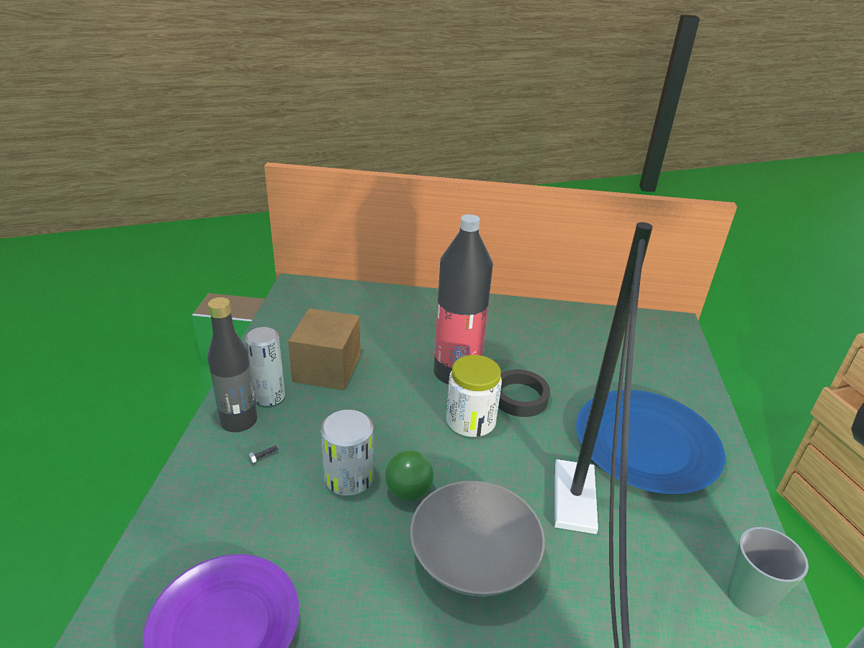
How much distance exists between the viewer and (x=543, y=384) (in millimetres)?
1144

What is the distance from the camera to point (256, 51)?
2.758m

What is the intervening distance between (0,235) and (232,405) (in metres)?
2.454

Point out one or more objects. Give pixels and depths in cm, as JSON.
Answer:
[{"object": "plate", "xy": [658, 443], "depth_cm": 106.4}]

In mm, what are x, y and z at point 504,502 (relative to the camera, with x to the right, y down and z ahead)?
(102, 252, 910)

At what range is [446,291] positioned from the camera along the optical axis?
1.069m

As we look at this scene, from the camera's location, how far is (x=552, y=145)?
11.504 feet

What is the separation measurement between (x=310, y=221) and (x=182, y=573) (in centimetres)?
78.2

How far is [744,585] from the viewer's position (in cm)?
80.2

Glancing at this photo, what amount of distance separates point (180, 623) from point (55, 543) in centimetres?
104.6

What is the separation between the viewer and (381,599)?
818 millimetres

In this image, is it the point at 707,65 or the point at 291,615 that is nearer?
the point at 291,615

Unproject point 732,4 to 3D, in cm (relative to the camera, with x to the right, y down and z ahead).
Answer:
(158.3, -168.2, 339.8)

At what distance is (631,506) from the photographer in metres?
0.959

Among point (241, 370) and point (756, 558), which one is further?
point (241, 370)

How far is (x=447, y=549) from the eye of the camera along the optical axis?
87.9 cm

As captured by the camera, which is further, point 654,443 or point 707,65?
point 707,65

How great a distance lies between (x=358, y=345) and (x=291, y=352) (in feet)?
0.456
